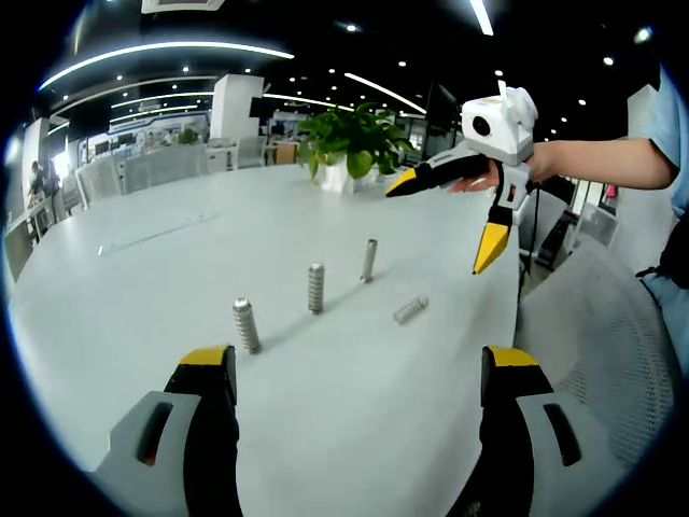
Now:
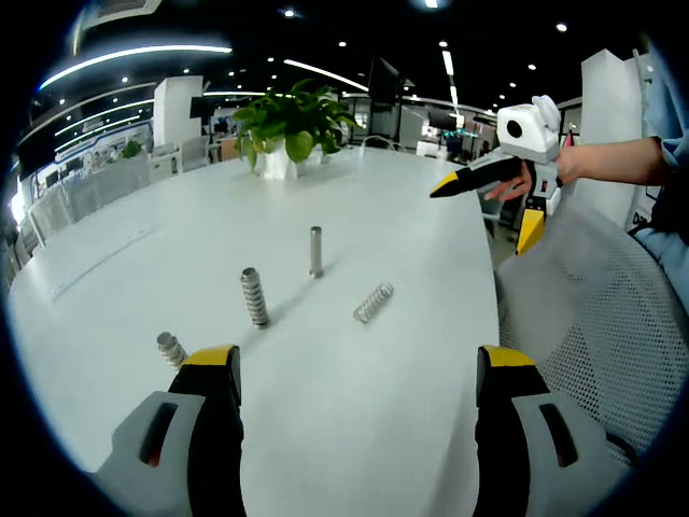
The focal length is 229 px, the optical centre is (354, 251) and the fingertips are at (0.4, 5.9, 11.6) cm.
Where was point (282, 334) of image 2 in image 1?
[329, 325]
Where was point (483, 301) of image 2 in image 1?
[504, 324]
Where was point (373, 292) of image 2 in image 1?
[411, 300]
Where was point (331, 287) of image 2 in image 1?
[377, 292]
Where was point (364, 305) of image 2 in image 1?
[403, 310]
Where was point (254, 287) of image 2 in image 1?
[319, 278]
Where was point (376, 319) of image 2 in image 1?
[411, 324]
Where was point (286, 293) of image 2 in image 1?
[337, 292]
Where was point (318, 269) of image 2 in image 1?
[368, 276]
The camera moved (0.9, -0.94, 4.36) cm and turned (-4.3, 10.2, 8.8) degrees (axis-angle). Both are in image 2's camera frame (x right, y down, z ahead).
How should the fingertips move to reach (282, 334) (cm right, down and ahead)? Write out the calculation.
In image 1: (329, 325)
Lens distortion: too large to triangulate
Estimated depth ~ 18.0 cm
Right of the camera ~ -6.1 cm
Down from the camera ~ 7.2 cm
From the fingertips = (right, down, depth) - fingertips = (-6.1, 7.2, 18.0) - (0.4, 5.9, 11.6) = (-6.5, 1.3, 6.4) cm
Would the fingertips close on that exact spot? no
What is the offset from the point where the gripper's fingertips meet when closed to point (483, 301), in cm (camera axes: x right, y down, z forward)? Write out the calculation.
In image 1: (504, 324)
Lens distortion: too large to triangulate
Estimated depth ~ 23.1 cm
Right of the camera ~ 15.1 cm
Down from the camera ~ 5.8 cm
From the fingertips = (right, down, depth) - fingertips = (15.1, 5.8, 23.1) - (0.4, 5.9, 11.6) = (14.7, -0.1, 11.5) cm
Would the fingertips close on that exact spot? no
